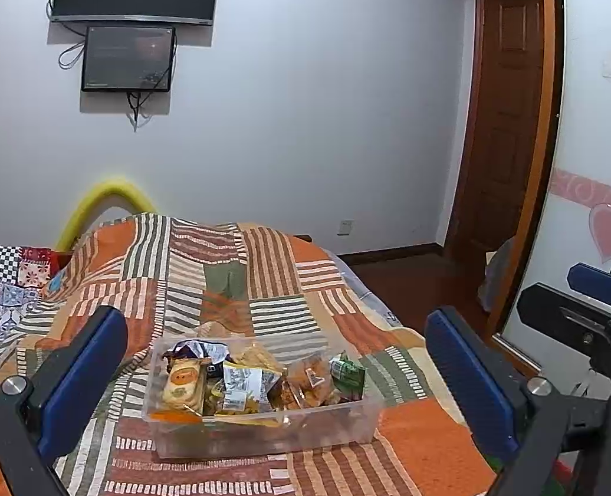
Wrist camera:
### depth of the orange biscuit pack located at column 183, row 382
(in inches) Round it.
Relative to the camera, the orange biscuit pack located at column 183, row 382 sits at a depth of 14 in.

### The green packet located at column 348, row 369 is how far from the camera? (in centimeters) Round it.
From the viewpoint of this photo, the green packet located at column 348, row 369 is 40 cm away.

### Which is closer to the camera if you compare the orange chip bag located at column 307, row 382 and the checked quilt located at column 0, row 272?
Out of the orange chip bag located at column 307, row 382 and the checked quilt located at column 0, row 272, closest to the camera is the orange chip bag.

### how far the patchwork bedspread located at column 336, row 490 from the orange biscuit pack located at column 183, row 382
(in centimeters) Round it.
The patchwork bedspread located at column 336, row 490 and the orange biscuit pack located at column 183, row 382 sit about 20 cm from each other.

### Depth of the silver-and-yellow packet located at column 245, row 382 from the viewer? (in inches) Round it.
The camera is separated from the silver-and-yellow packet located at column 245, row 382 by 14 in.

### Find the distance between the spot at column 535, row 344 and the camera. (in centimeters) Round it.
The spot at column 535, row 344 lies at roughly 127 cm from the camera.

